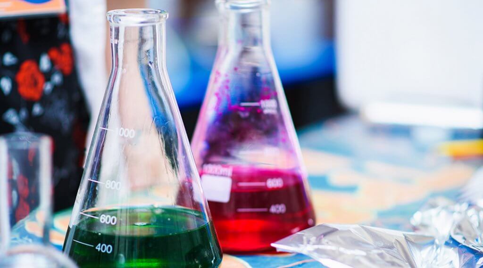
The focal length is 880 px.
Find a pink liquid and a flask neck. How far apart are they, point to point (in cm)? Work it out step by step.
Pink liquid: pixel (261, 209), depth ≈ 86.2 cm
Flask neck: pixel (138, 46), depth ≈ 76.7 cm
Offset across the image ≈ 18.6 cm
Depth offset = 86.2 − 76.7 = 9.5 cm
Distance = √(offset across the image² + depth offset²) = √(18.6² + 9.5²) = 20.9 cm
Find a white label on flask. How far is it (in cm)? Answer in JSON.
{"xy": [216, 188], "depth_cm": 87.2}
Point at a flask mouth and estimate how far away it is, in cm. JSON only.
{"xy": [136, 16], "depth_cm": 75.3}
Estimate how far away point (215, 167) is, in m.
0.88
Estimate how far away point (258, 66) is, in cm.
89.8
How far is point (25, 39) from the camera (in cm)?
95.4
